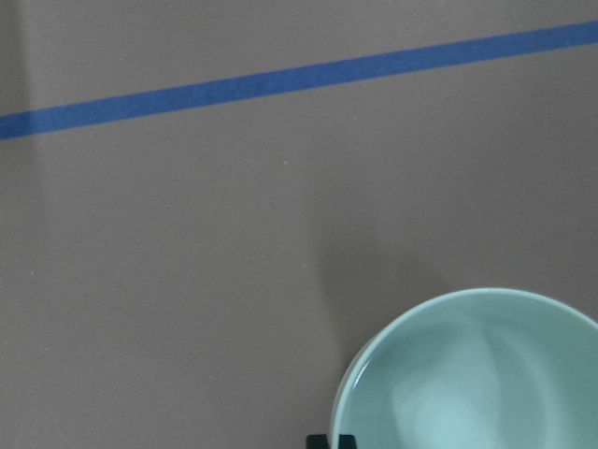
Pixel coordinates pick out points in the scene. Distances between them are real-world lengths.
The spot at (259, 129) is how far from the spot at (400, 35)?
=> Best guess: 7.4cm.
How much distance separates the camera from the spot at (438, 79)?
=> Around 18.9cm.
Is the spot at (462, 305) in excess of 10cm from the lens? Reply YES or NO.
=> YES.
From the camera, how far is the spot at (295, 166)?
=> Roughly 18.3cm from the viewpoint.
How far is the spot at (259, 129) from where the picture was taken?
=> I'd say 18.3cm.
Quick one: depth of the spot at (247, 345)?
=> Estimated at 17.9cm.
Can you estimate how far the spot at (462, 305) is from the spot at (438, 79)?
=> About 9.6cm.
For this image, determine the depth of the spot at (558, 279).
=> Depth: 18.8cm.
